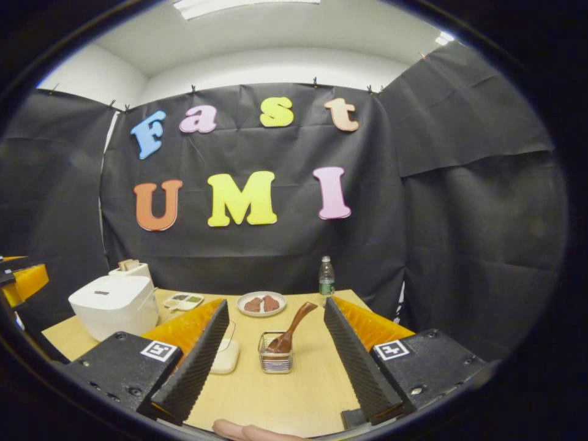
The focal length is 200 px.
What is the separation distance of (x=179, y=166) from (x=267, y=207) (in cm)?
53.6

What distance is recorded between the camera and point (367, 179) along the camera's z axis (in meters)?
0.962

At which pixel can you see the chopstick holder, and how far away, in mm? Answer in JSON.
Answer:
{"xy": [275, 360], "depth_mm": 299}

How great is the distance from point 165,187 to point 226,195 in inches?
13.79

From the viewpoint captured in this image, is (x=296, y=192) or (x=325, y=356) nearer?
(x=325, y=356)

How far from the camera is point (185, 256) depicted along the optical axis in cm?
86.8

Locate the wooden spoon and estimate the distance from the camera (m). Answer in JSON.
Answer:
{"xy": [291, 331], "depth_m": 0.358}

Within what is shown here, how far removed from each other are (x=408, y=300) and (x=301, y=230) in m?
0.783

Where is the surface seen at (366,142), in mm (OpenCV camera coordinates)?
(407, -481, 940)

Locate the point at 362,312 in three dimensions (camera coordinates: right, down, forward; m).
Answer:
(0.048, 0.070, 0.114)

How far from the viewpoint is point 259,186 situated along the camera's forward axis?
935mm

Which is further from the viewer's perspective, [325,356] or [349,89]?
[349,89]

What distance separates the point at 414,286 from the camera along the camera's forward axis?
853mm

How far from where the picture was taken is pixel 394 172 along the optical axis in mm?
952

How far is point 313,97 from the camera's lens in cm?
96.5

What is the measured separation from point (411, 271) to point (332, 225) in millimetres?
541

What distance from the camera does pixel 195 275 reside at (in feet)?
2.865

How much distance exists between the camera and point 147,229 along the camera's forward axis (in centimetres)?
80.2

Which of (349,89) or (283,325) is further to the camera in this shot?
(349,89)
